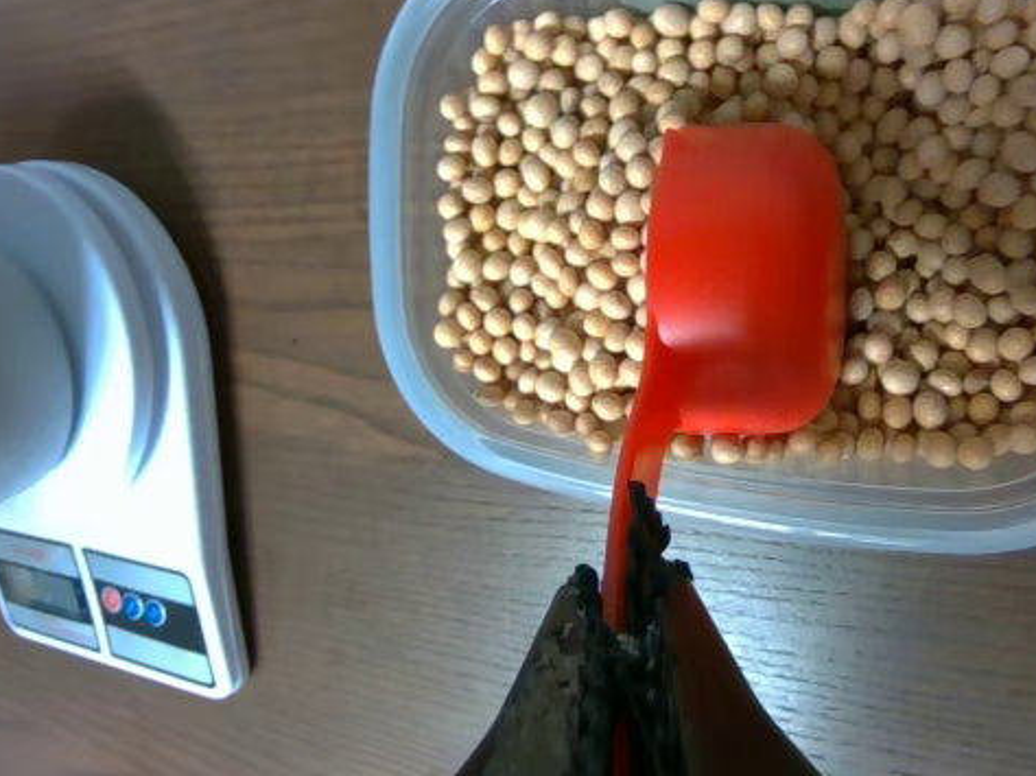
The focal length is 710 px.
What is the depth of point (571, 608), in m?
0.088
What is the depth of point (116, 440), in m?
0.262
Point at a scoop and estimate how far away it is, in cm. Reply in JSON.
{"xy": [746, 232], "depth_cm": 12.7}
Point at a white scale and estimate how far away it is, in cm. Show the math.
Location: (106, 545)
Edge pixels: (40, 162), (136, 673)
Size in pixels = √((136 − 40)² + (673 − 162)²) = 520 px
Real size ≈ 21.9 cm
Distance from the camera = focal length × real size / size in pixels = 710 × 21.9 / 520 = 29.9 cm
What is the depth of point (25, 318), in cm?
24.4
